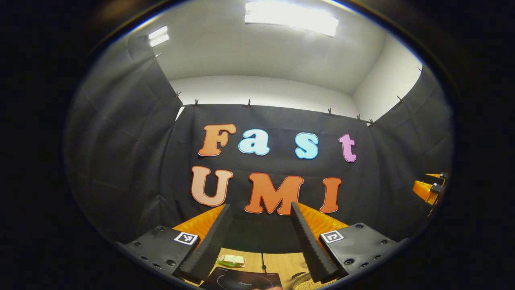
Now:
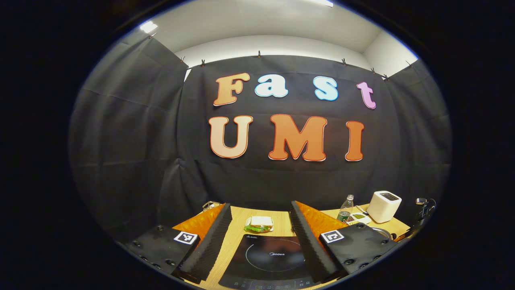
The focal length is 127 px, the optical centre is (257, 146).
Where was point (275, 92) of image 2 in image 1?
[257, 150]
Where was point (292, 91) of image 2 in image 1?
[273, 149]
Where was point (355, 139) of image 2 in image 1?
[331, 193]
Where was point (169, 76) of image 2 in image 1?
[162, 112]
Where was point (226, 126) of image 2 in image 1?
[207, 177]
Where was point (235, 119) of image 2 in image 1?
[217, 172]
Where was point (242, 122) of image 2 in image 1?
[223, 176]
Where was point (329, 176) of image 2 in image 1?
hidden
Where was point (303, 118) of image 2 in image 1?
[281, 177]
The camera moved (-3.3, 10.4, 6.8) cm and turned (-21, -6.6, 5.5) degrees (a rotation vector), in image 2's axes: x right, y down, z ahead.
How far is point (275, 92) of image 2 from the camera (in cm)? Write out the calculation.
Match in image 1: (257, 150)
Lens distortion: too large to triangulate
Depth by eye ≈ 79.2 cm
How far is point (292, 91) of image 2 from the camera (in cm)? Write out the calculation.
Match in image 1: (273, 149)
Lens distortion: too large to triangulate
Depth by eye ≈ 77.3 cm
